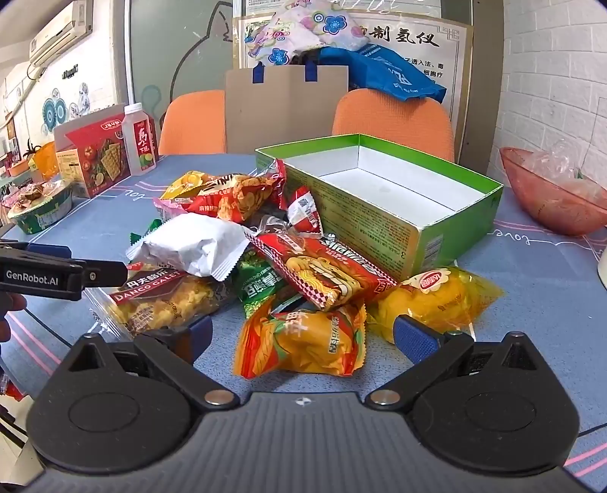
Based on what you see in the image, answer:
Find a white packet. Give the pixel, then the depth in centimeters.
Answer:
(194, 243), 19.0 centimeters

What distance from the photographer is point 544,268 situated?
24.7cm

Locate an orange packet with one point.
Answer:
(304, 338)

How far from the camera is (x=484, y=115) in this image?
2.729 ft

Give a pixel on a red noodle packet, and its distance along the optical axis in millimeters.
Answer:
(323, 269), 184 millimeters

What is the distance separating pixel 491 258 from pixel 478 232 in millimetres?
34

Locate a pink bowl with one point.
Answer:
(550, 190)

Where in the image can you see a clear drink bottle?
(140, 140)

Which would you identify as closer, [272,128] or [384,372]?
[384,372]

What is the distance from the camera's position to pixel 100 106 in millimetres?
1265

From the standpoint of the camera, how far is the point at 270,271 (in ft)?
0.69

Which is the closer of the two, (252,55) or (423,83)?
(423,83)

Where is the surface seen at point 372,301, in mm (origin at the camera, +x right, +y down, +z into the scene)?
(47, 37, 194)

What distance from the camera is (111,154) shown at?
17.95 inches

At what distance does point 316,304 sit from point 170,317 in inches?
4.23

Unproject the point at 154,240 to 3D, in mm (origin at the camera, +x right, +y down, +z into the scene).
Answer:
(-115, -6, 194)

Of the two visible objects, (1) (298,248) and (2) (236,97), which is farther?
(2) (236,97)

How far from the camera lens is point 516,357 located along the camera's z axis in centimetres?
6.8

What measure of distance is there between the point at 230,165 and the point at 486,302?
0.48 meters

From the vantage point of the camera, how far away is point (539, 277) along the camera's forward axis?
0.23m

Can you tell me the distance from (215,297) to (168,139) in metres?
1.02

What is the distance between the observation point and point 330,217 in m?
0.28

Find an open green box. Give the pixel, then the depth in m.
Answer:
(379, 216), 0.220 m
